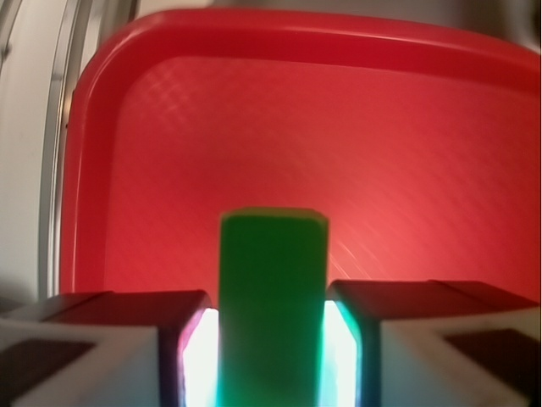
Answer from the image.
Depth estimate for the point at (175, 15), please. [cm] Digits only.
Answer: 17
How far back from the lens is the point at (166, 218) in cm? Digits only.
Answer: 19
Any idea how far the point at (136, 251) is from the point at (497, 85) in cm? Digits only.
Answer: 28
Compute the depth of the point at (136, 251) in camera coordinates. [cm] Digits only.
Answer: 19
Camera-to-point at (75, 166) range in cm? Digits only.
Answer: 18
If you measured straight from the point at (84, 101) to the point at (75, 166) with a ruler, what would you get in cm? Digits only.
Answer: 4
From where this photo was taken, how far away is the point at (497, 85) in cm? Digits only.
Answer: 18
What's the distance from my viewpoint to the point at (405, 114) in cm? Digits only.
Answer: 18
